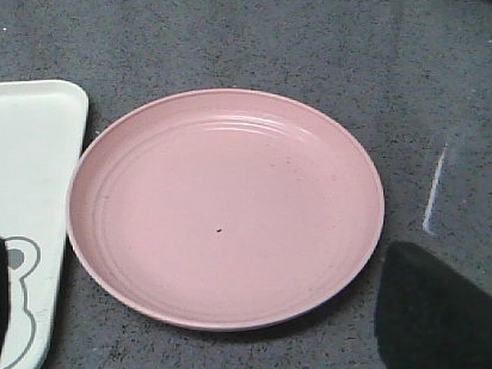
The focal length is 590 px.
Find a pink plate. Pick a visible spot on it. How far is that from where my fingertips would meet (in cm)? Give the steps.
Where the fingertips would meet: at (198, 283), depth ≈ 12.0 cm
Pink plate: at (225, 208), depth ≈ 38.7 cm
Ahead = object depth − fingertip depth = 38.7 − 12.0 = 26.7 cm
Right of the fingertips ≈ 1.7 cm
Down from the fingertips ≈ 1.8 cm
Straight-line distance = √(ahead² + right² + down²) = √(26.7² + 1.7² + 1.8²) = 26.8 cm
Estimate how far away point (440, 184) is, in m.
0.404
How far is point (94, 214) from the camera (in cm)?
37.6
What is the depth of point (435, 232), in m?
0.374
